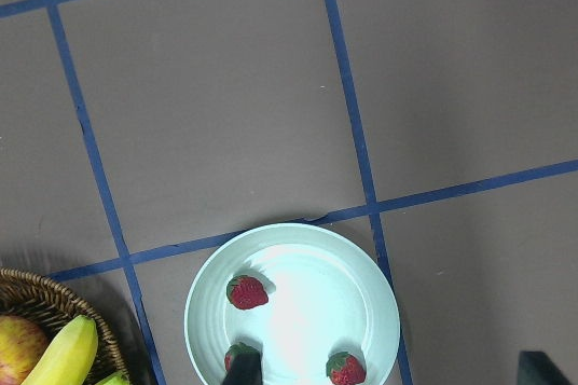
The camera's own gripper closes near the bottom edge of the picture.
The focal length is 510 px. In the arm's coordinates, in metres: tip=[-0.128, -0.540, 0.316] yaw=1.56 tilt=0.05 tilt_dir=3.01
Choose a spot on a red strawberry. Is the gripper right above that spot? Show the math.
Red strawberry: pixel (346, 372)
Going straight down, the gripper lands at: (372, 236)
Gap right in the image ≈ -0.025 m
Gap up in the image ≈ -0.122 m
Image right, in the arm's axes = (cos(yaw), sin(yaw)) = (cos(1.56), sin(1.56)) = (0.011, 1.000)
Image up, in the arm's axes = (-sin(yaw), cos(yaw)) = (-1.000, 0.011)
Move = gap right × image right + gap up × image up = -0.025 × (0.011, 1.000) + (-0.122) × (-1.000, 0.011) = (0.122, -0.026) m
New position = tip + move = (-0.128, -0.540) + (0.122, -0.026) = (-0.006, -0.566) m
Length of the move = √(0.122² + (-0.026)²) = 0.125 m
Lined up (within 0.02 m)? 0.125 ≥ 0.02, so no
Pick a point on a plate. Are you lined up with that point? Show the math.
Plate: pixel (331, 300)
Going straight down, the gripper lands at: (372, 236)
Gap right in the image ≈ -0.038 m
Gap up in the image ≈ -0.059 m
Image right, in the arm's axes = (cos(yaw), sin(yaw)) = (cos(1.56), sin(1.56)) = (0.011, 1.000)
Image up, in the arm's axes = (-sin(yaw), cos(yaw)) = (-1.000, 0.011)
Move = gap right × image right + gap up × image up = -0.038 × (0.011, 1.000) + (-0.059) × (-1.000, 0.011) = (0.059, -0.039) m
New position = tip + move = (-0.128, -0.540) + (0.059, -0.039) = (-0.069, -0.579) m
Length of the move = √(0.059² + (-0.039)²) = 0.071 m
Lined up (within 0.02 m)? 0.071 ≥ 0.02, so no
